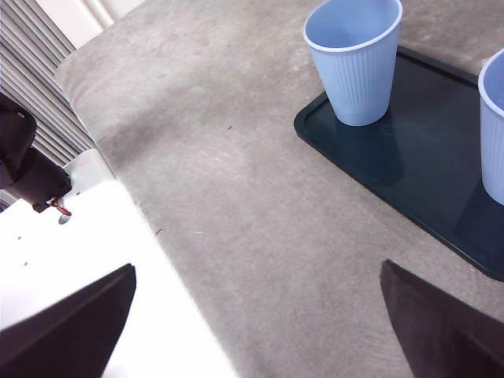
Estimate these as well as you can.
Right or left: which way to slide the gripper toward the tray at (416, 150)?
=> right
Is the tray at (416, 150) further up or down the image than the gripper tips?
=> up
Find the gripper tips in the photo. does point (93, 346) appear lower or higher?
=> lower
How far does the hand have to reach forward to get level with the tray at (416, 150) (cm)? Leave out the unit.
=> 22.5
